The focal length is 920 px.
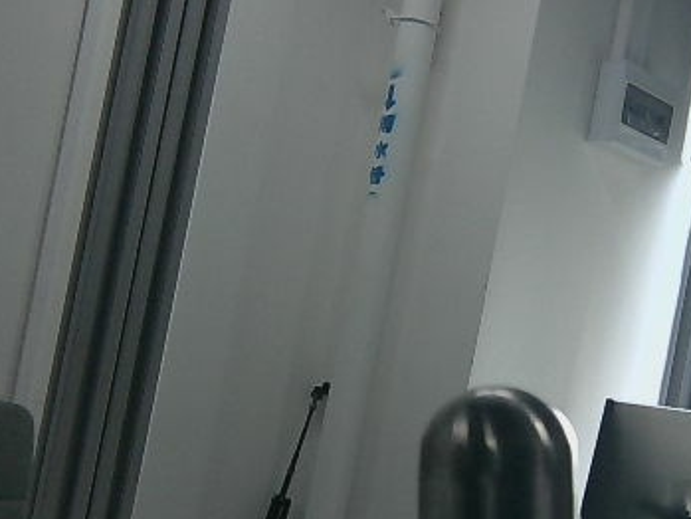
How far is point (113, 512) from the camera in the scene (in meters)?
0.61

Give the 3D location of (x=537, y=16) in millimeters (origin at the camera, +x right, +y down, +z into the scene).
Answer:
(534, -672, 2581)

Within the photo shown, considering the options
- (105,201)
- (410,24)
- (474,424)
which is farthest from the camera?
(410,24)

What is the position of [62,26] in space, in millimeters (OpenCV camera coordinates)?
(-734, -603, 2542)

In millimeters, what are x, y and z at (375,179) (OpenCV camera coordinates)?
(92, -242, 2831)

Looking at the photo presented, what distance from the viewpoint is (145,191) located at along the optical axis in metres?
0.61

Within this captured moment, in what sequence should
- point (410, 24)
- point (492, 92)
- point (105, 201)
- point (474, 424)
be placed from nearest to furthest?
point (474, 424) → point (105, 201) → point (492, 92) → point (410, 24)

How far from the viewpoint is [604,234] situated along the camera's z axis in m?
2.82

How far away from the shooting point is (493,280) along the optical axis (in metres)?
2.51

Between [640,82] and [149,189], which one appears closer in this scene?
[149,189]

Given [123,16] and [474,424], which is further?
[123,16]

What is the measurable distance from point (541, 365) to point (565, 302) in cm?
21.1

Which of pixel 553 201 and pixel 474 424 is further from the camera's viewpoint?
pixel 553 201

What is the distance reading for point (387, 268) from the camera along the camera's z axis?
277.6cm

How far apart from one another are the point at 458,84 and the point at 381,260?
566 millimetres

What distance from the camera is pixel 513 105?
101.26 inches

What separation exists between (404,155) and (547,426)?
8.913 feet

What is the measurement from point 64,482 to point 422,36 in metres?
2.43

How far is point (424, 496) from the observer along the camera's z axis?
120 millimetres

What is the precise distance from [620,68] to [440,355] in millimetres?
1043

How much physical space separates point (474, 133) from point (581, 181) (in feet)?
1.20

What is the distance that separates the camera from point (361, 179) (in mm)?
3050

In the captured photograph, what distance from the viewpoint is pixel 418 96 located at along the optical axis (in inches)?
111.21
